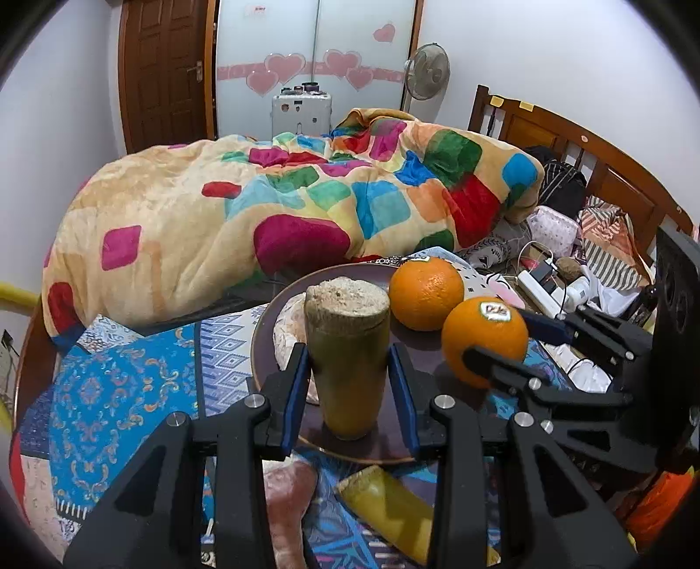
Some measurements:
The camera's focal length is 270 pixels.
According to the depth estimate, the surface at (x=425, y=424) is 7.1 cm from the camera.
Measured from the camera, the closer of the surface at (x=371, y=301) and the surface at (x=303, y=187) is the surface at (x=371, y=301).
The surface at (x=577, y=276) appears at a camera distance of 59.8 cm.
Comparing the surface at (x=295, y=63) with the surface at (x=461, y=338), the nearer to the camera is the surface at (x=461, y=338).
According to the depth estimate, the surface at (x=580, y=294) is 52.1 cm from the camera.
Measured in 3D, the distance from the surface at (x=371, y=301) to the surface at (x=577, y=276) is 83.9 cm.
